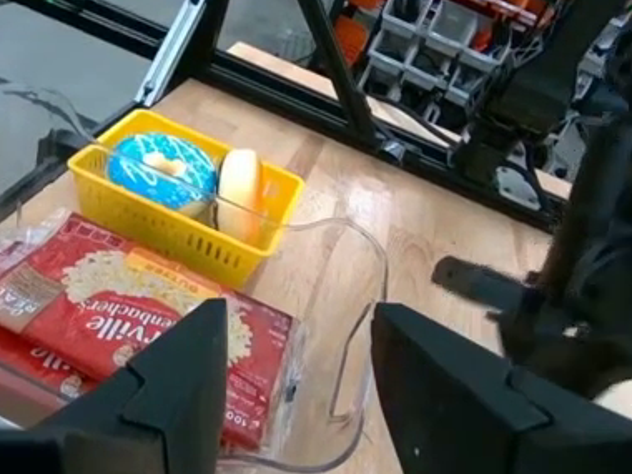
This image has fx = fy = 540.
Please check if the fingers are aligned to the pale bun within 0.04m. (yes/no) -> no
how far ahead along the gripper direction is the red popcorn packet @ (93, 296)
Give it in m. A rough figure will do. -> about 0.17m
What is the distance between the camera and the pale bun? Give it in m. A rough figure will do. -> about 0.37m
Would moving the gripper 0.2m in its pointing direction leave it still before the blue-iced donut? (yes/no) -> yes
how far till the fingertips are even with the yellow basket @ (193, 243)
Give it in m. A rough figure will do. -> about 0.24m
